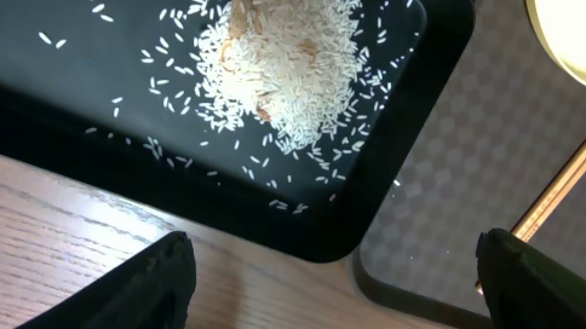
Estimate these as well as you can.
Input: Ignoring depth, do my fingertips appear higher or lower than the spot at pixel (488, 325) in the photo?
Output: In the photo, the fingertips appear higher than the spot at pixel (488, 325).
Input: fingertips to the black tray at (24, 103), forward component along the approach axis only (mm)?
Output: Something like 122 mm.
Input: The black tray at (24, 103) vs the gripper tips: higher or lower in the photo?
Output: The black tray at (24, 103) is higher in the photo.
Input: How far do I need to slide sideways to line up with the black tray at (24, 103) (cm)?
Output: From here, 16.9 cm left.
